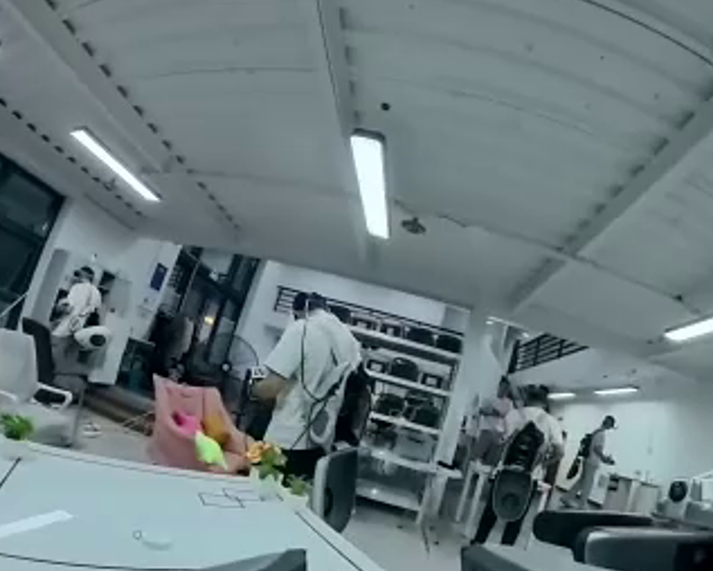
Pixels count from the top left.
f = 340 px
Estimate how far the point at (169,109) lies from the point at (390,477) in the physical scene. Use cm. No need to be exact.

It's about 438 cm.

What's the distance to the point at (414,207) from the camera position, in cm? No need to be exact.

I'd estimate 318 cm.

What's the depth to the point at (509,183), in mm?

Looks like 2477 mm.

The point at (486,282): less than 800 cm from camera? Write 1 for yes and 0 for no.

1

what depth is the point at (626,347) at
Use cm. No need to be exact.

About 366 cm from the camera.

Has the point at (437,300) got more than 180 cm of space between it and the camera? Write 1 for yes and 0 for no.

1

